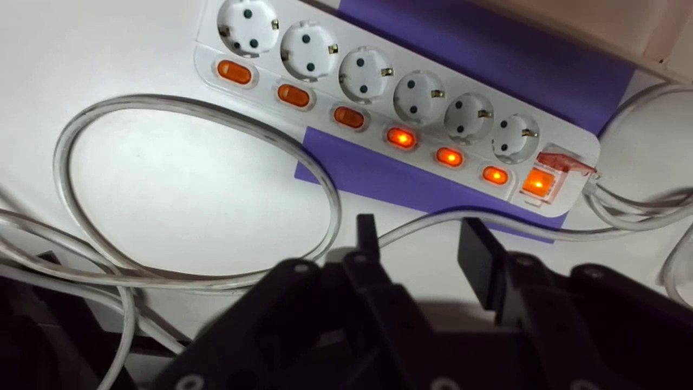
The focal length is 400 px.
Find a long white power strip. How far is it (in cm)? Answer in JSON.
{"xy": [331, 77], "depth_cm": 27.3}
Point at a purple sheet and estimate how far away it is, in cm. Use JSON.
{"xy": [556, 75], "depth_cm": 33.6}
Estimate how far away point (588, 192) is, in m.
0.357
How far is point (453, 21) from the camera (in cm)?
31.1
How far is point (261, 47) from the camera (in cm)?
27.7
